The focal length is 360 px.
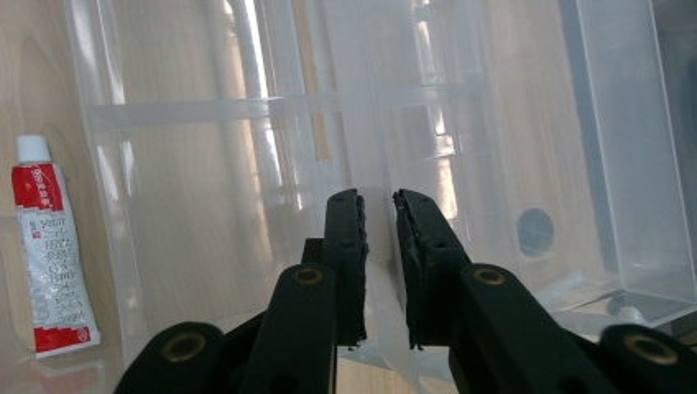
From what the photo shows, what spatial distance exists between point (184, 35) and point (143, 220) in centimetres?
14.0

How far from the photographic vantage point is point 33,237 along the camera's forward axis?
0.212 m

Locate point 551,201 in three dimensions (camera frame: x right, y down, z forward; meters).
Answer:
(0.203, 0.004, 0.354)

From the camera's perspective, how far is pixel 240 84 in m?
0.282

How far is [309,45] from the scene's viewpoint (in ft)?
0.969

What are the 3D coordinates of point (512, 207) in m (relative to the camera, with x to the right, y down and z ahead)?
(0.156, 0.010, 0.338)

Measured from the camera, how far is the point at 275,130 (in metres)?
0.287

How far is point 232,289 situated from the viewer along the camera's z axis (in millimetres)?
269

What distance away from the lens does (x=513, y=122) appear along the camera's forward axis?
34.8cm

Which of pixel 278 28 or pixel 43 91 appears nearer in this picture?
pixel 43 91

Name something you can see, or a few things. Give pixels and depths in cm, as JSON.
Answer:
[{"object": "red-and-white tube", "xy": [45, 247], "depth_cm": 21.4}]

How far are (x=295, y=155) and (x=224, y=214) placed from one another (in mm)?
72

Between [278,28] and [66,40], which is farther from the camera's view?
[278,28]

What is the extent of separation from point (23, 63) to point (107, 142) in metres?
0.066

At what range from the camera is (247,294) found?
0.271 metres

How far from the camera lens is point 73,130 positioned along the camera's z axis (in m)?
0.234

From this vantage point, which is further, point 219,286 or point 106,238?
point 219,286

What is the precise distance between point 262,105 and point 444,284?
0.803ft
